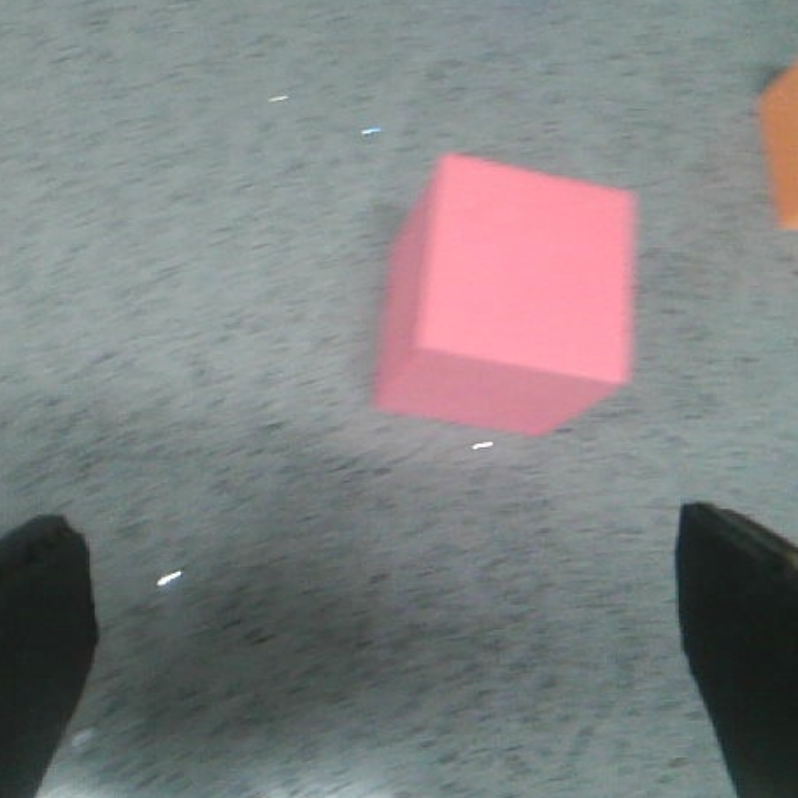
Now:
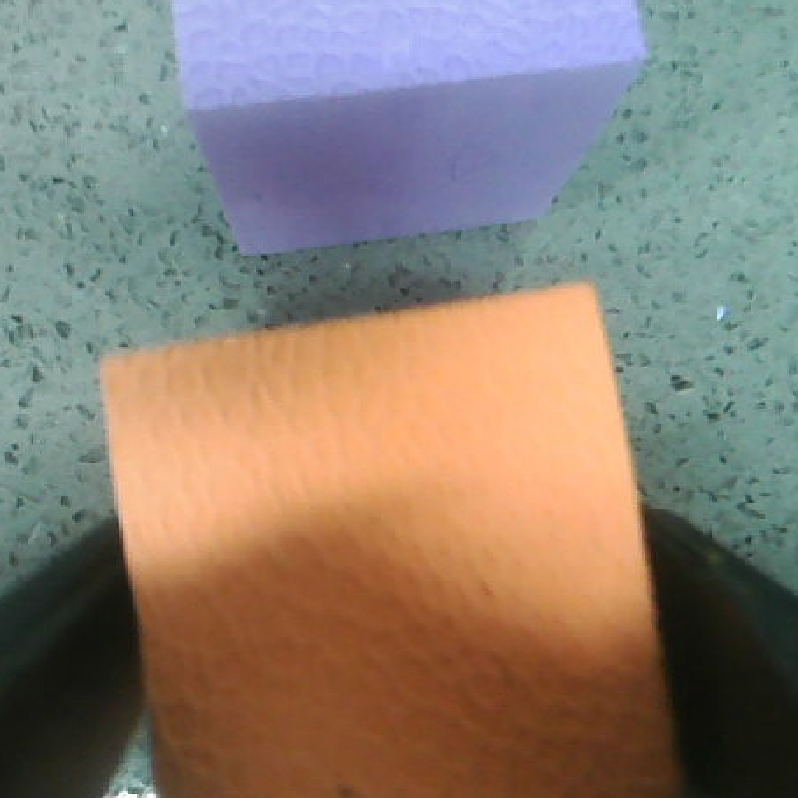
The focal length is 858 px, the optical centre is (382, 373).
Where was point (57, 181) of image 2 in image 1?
out of view
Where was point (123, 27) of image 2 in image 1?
out of view
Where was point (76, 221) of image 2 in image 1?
out of view
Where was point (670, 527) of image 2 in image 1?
on the gripper
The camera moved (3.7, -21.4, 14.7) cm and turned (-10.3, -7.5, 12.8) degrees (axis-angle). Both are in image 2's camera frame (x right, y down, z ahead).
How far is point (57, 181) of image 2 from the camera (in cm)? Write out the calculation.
In image 1: out of view, so can't triangulate
Estimated depth: about 16.7 cm
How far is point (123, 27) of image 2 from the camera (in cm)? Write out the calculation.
In image 1: out of view, so can't triangulate
Estimated depth: about 17.3 cm
